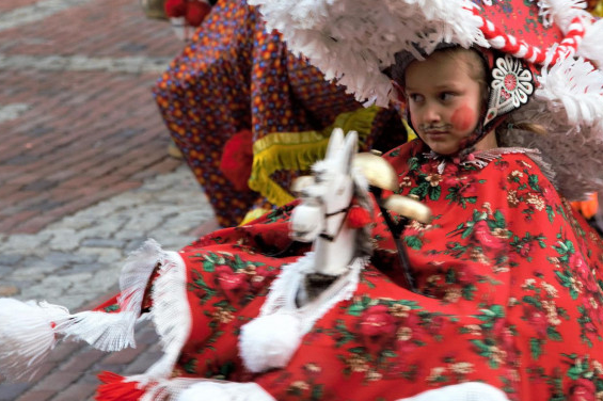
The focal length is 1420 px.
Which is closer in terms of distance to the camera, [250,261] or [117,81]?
[250,261]

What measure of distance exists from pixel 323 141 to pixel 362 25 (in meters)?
1.40

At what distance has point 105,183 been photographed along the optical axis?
714 cm

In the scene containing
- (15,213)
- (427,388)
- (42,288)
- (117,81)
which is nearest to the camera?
(427,388)

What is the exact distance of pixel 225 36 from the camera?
14.0 ft

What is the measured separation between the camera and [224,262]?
266 centimetres

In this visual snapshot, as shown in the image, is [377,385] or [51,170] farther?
[51,170]

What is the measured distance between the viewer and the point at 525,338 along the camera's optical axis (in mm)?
2559

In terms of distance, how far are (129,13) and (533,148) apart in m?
8.33

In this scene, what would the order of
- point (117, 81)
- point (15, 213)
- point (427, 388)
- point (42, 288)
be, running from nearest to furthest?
point (427, 388)
point (42, 288)
point (15, 213)
point (117, 81)

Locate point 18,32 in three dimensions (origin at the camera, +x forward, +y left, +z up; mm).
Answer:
(10527, 2072, 1234)

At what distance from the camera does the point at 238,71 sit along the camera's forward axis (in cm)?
424

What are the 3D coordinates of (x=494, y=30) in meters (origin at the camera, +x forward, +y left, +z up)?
(2.74, -0.37, 0.33)

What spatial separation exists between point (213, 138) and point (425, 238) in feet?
5.92

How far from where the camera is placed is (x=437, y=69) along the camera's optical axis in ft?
9.06

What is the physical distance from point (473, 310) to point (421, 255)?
0.18 metres

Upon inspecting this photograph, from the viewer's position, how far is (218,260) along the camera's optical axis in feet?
8.73

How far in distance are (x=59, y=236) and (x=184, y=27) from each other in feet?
4.02

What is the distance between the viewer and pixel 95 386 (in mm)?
4755

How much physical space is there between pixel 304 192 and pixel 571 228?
0.66 meters

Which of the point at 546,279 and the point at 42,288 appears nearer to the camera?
the point at 546,279

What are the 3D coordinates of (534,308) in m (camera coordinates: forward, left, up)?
(2.61, -0.43, -0.20)

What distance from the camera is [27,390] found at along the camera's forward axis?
4.74m
